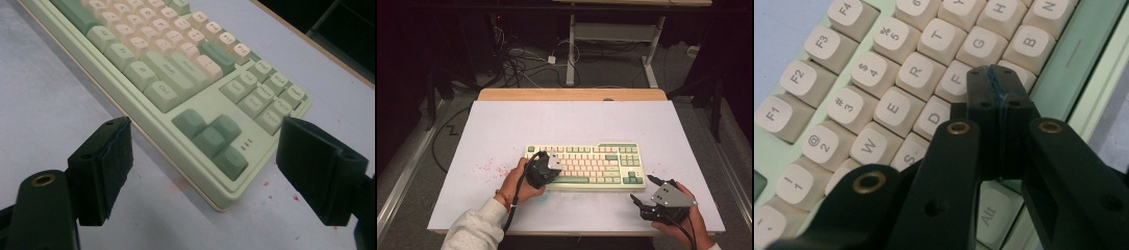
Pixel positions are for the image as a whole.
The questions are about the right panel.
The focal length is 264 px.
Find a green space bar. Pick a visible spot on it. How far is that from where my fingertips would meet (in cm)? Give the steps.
Where the fingertips would meet: pixel (987, 94), depth ≈ 10.8 cm
Green space bar: pixel (1083, 45), depth ≈ 10.6 cm
Forward = object depth − fingertip depth = 10.6 − 10.8 = -0.2 cm
Right of the fingertips ≈ 3.9 cm
Down from the fingertips ≈ -2.0 cm
Total distance = √(forward² + right² + down²) = √((-0.2)² + 3.9² + (-2.0)²) = 4.4 cm
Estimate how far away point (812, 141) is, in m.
0.111
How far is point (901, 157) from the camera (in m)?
0.106
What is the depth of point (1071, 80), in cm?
10.4
